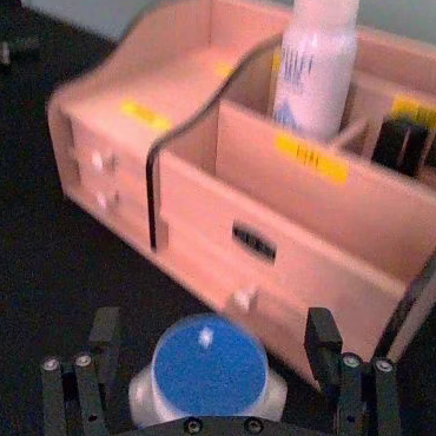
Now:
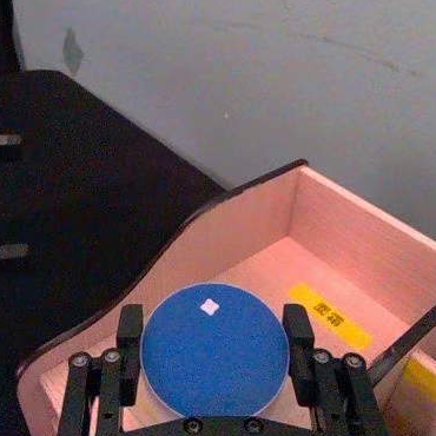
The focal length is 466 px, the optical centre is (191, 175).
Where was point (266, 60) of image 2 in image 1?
out of view
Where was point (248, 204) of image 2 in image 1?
[179, 15]
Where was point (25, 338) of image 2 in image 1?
[31, 149]
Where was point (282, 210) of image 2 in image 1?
[202, 28]
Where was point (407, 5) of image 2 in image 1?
out of view
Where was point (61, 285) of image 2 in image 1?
hidden
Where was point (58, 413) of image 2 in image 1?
[75, 121]
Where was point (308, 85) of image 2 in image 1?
out of view
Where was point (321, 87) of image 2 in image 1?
out of view
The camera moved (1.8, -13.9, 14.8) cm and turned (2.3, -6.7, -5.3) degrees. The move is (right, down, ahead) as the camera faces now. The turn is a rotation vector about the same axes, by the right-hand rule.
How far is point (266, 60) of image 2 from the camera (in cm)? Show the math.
Match in image 1: out of view, so can't triangulate
Depth ≈ 39.5 cm
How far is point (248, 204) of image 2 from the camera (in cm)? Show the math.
Match in image 1: (179, 15)
Lens distortion: small
With the camera's turn undone = (179, 15) rotated by (-2.3, 6.7, 5.3) degrees = (247, 37)
Parallax in y = 37 - 204 = -167 px
Pixels from centre = 37 - 175 = -138 px
Depth = (focal length · move down - pixels from centre · move ahead) / parallax = (466 · (-13.9) - (-138) · 14.8) / (-167) = (-6477.4 - (-2042.4)) / (-167) = -4435 / (-167) = 26.6 cm
